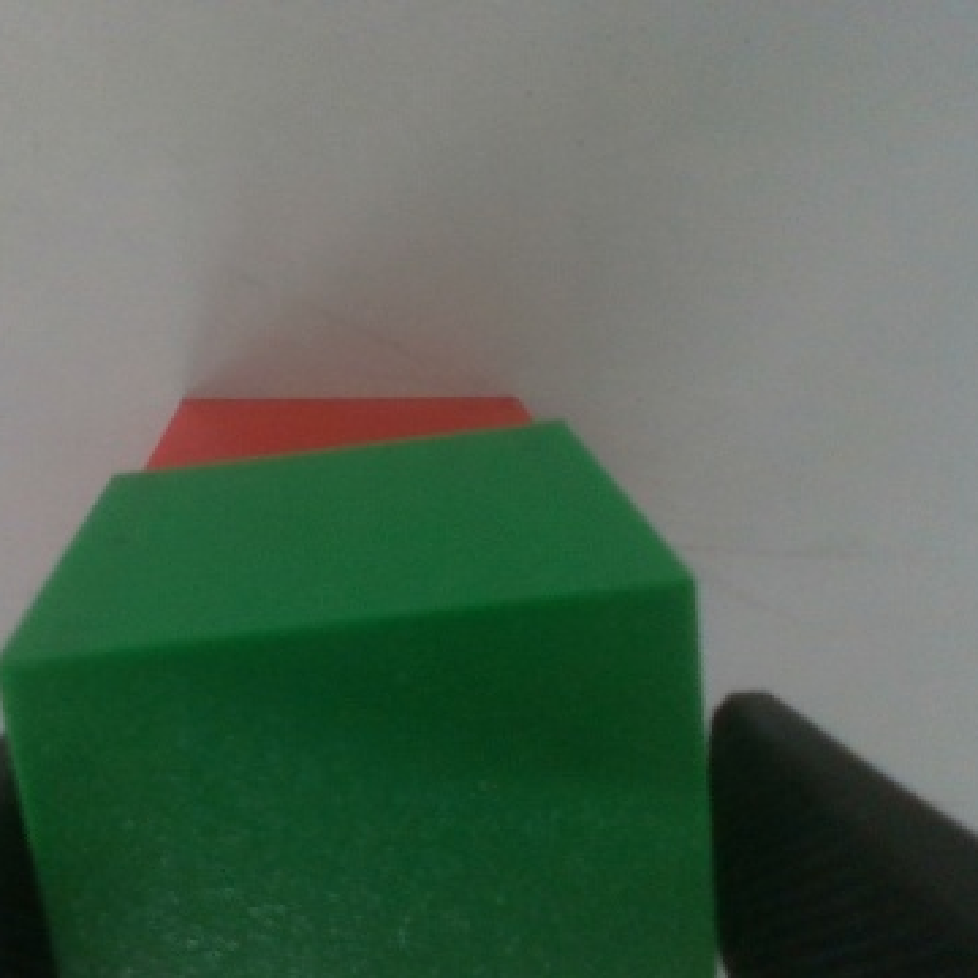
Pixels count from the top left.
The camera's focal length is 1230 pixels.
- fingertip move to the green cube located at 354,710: 0.6 centimetres to the left, 2.1 centimetres up, 2.0 centimetres back
